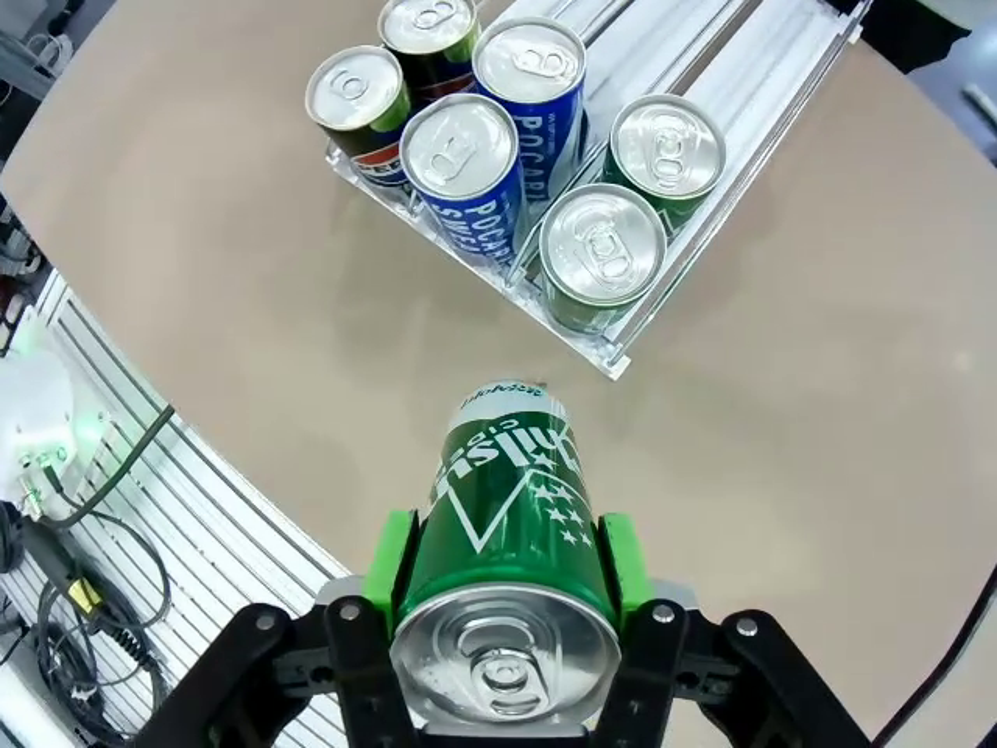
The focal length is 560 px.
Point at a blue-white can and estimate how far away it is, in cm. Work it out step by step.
Location: (458, 144)
Endpoints: (416, 188), (521, 173)
Apparent size = √((521 − 416)² + (188 − 173)²) = 106 px
True size ≈ 4.6 cm
Depth = focal length × true size / apparent size = 560 × 4.6 / 106 = 24.3 cm
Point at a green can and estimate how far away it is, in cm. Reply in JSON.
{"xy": [665, 155], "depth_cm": 21.6}
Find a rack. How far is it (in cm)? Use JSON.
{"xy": [745, 58], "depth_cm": 34.3}
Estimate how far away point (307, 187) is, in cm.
38.2
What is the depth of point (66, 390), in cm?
53.0
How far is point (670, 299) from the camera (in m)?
0.35
